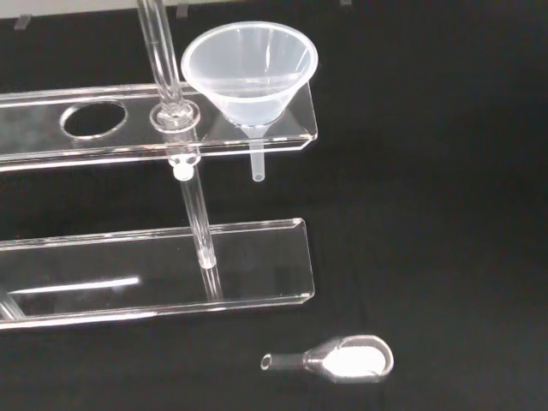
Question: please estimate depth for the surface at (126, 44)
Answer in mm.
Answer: Around 801 millimeters

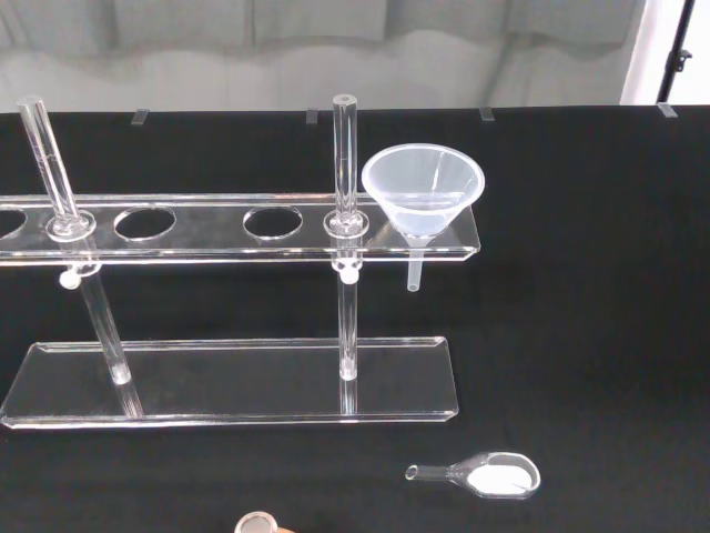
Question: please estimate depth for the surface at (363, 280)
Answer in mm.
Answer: Around 752 millimeters

